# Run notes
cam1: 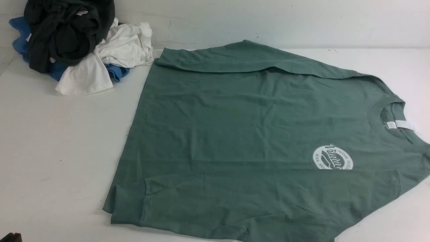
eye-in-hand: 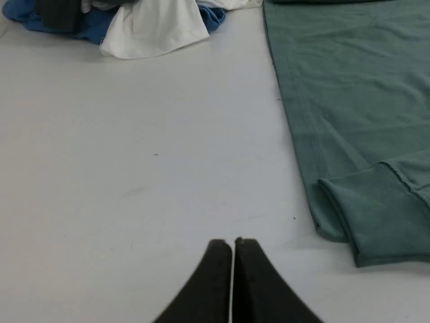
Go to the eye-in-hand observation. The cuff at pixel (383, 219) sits 27.2 cm from the camera.
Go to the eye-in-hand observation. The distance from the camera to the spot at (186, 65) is 50.0 cm.
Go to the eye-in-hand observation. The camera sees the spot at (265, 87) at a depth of 44.1 cm.
